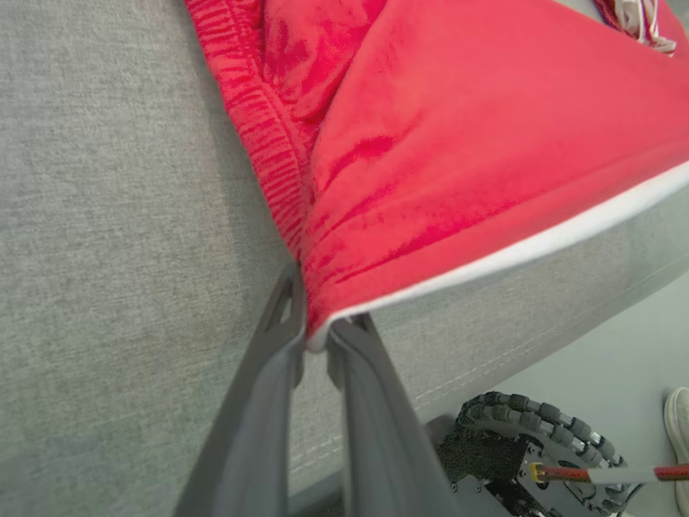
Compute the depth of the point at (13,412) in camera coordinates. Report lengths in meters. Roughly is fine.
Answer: I'd say 0.09 meters.
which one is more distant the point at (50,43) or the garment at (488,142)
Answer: My answer is the garment at (488,142).
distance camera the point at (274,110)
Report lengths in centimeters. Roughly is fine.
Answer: Somewhere near 13 centimeters.
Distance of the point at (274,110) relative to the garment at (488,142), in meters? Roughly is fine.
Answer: About 0.09 meters apart.
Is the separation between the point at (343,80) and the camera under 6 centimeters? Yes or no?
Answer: no
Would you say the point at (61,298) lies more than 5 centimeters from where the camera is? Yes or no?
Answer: yes
